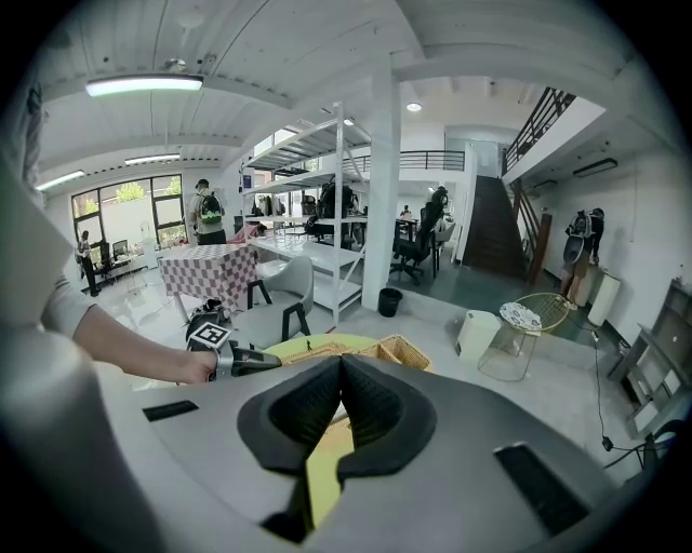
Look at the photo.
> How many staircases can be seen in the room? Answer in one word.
One
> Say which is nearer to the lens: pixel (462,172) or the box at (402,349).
box at (402,349)
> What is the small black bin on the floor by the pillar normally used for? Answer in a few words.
Holding rubbish.
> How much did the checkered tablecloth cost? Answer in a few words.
The photo can't show that.
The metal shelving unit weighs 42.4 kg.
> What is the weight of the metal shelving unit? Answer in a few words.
42.4 kg
